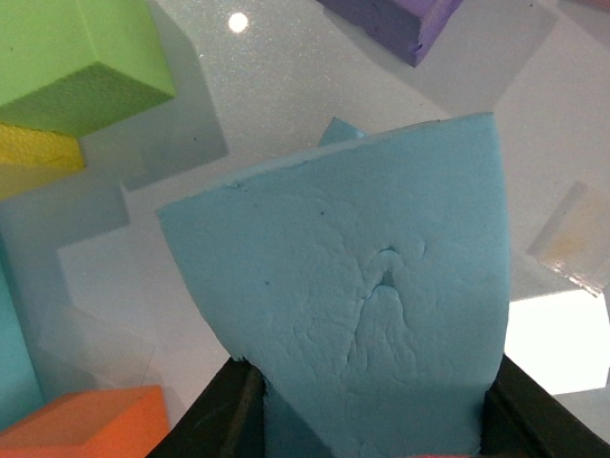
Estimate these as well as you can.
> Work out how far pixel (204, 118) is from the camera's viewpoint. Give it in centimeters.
23.2 centimeters
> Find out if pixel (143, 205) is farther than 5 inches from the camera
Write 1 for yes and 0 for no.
1
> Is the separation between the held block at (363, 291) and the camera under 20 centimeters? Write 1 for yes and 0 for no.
1
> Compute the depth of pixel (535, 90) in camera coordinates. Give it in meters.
0.200 meters
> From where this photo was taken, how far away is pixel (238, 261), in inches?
3.2 inches
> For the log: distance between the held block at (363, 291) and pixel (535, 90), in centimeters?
16.9 centimeters
